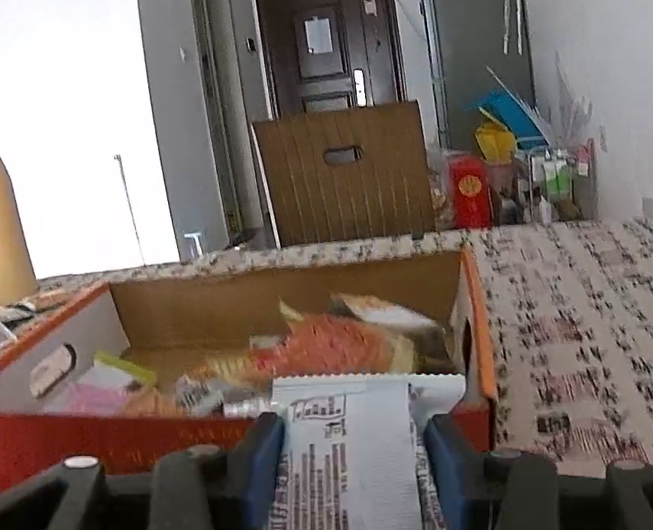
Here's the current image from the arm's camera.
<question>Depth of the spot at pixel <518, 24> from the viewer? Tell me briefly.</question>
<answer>Estimated at 9.1 ft.</answer>
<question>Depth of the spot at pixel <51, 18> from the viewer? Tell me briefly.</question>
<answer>Estimated at 8.7 ft.</answer>
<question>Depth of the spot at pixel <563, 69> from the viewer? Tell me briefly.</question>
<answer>Estimated at 7.2 ft.</answer>
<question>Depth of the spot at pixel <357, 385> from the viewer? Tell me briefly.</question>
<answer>Estimated at 0.4 ft.</answer>
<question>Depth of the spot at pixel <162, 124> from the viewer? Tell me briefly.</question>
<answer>Estimated at 9.5 ft.</answer>
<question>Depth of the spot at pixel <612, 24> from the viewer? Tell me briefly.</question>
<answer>Estimated at 4.9 ft.</answer>
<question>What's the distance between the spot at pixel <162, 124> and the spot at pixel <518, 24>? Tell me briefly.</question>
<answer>Best guess: 6.5 ft.</answer>
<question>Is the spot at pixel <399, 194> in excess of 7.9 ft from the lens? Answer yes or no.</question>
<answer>no</answer>
